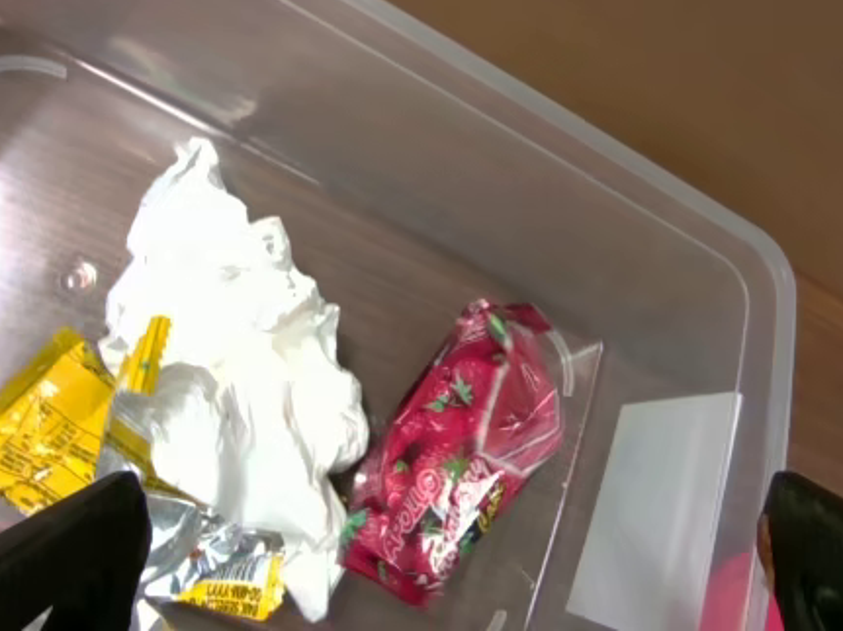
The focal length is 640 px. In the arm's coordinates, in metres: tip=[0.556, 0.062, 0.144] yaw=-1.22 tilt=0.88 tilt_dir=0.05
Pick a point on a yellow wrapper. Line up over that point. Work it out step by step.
Yellow wrapper: at (18, 448)
Going straight down, the gripper lands at: (329, 517)
Gap right in the picture: about -0.091 m
Gap up in the picture: about 0.017 m
Picture right, in the arm's axes = (cos(yaw), sin(yaw)) = (cos(-1.22), sin(-1.22)) = (0.344, -0.939)
Picture up, in the arm's axes = (-sin(yaw), cos(yaw)) = (0.939, 0.344)
Move = gap right * picture right + gap up * picture up = -0.091 * (0.344, -0.939) + 0.017 * (0.939, 0.344) = (-0.015, 0.091) m
Target = tip + move = (0.556, 0.062) + (-0.015, 0.091) = (0.541, 0.153) m
Length of the move = sqrt((-0.015)^2 + 0.091^2) = 0.092 m
Already lined up (within 0.02 m)? 0.092 >= 0.02, so no
